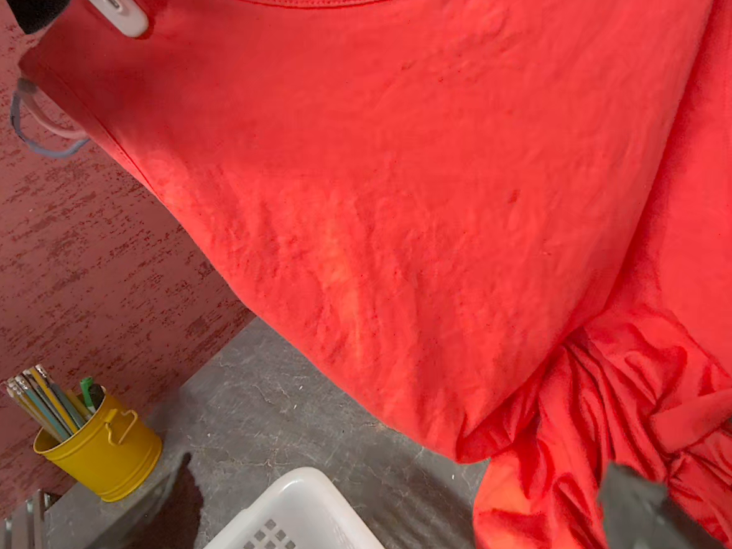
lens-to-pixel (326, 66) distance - 196 millimeters
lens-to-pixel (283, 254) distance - 233 millimeters
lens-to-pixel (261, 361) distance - 695 millimeters
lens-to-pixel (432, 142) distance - 224 millimeters
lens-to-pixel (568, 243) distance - 276 millimeters
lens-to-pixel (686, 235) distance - 288 millimeters
